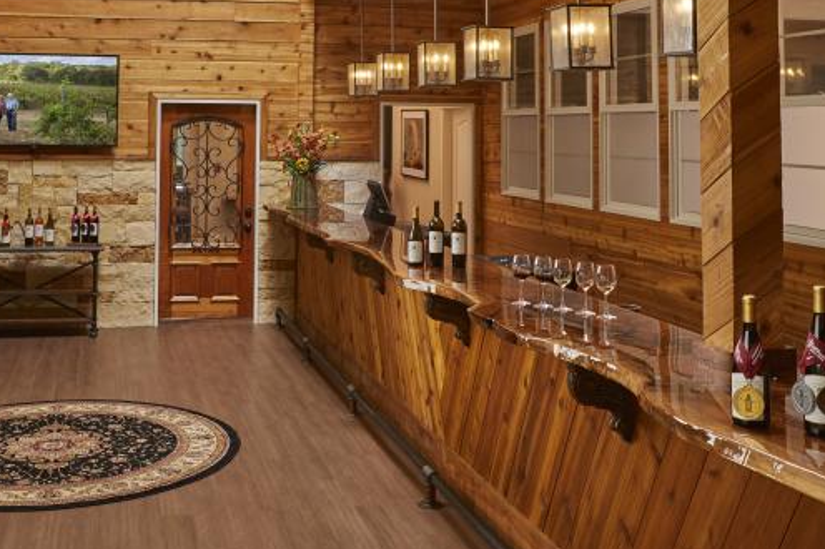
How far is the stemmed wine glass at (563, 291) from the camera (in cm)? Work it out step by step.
Edge pixels: (564, 258), (564, 332)
Actual size ≈ 28.9 cm
Size in the image = 332 - 258 = 74 px
Focal length ≈ 1010 px
Depth = focal length × actual size / size in the image = 1010 × 28.9 / 74 = 394.4 cm
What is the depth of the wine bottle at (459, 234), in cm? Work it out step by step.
Edge pixels: (459, 203), (459, 274)
Actual size ≈ 37.5 cm
Size in the image = 274 - 203 = 71 px
Depth = focal length × actual size / size in the image = 1010 × 37.5 / 71 = 533.5 cm
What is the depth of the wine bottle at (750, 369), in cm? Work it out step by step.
Edge pixels: (750, 295), (750, 427)
Actual size ≈ 31.2 cm
Size in the image = 427 - 295 = 132 px
Depth = focal length × actual size / size in the image = 1010 × 31.2 / 132 = 238.7 cm
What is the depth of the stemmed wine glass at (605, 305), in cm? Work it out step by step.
Edge pixels: (606, 263), (606, 346)
Actual size ≈ 30.1 cm
Size in the image = 346 - 263 = 83 px
Depth = focal length × actual size / size in the image = 1010 × 30.1 / 83 = 366.3 cm
